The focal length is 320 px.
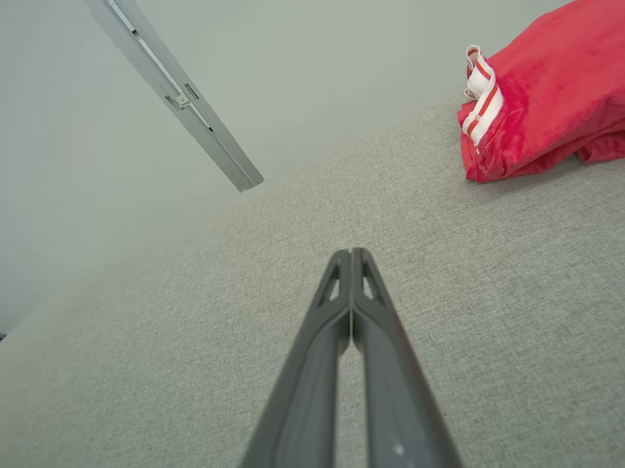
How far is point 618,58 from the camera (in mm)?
178

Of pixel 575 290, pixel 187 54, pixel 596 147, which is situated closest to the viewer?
pixel 575 290

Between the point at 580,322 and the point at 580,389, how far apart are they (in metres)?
0.032

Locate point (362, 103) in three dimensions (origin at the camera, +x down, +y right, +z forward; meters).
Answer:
(-0.299, 0.115, 0.729)

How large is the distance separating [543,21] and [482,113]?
13.7 cm

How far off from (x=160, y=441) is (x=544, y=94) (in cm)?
35.0

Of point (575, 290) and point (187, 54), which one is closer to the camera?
point (575, 290)

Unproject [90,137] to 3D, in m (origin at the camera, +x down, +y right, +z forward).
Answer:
(-0.222, -0.506, 0.765)

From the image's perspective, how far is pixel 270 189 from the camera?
0.434m

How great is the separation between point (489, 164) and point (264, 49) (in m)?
0.604

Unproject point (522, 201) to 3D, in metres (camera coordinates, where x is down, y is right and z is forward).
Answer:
(-0.022, 0.140, 0.204)

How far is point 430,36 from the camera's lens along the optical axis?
64.8 cm

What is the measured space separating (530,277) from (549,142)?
0.281 feet

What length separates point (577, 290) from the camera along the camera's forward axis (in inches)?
6.00

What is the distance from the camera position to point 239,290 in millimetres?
289

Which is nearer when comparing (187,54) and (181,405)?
(181,405)

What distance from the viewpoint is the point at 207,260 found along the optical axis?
0.360 meters

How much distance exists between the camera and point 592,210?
0.175 m

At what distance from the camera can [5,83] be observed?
2.242 ft

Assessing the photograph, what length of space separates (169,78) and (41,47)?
242 mm

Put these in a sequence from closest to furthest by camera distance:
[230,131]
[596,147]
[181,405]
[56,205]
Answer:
1. [596,147]
2. [181,405]
3. [230,131]
4. [56,205]

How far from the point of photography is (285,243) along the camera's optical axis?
0.307 metres
